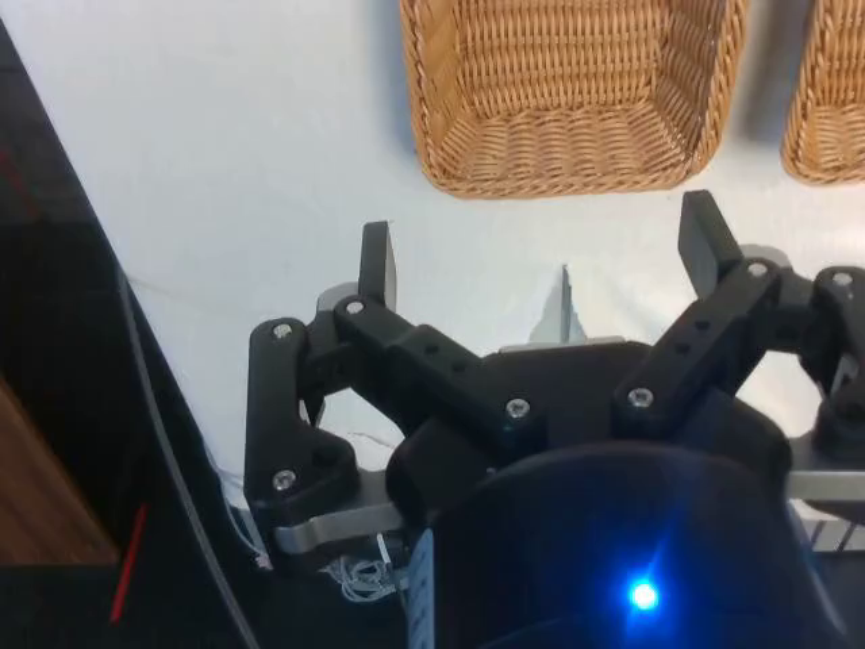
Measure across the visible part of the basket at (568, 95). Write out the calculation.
Actual size ≈ 19.8 cm
Edge pixels: (411, 99), (730, 99)
Size in pixels = 730 - 411 = 319 px
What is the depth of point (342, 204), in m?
0.655
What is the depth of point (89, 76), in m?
0.578
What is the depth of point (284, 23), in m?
0.549
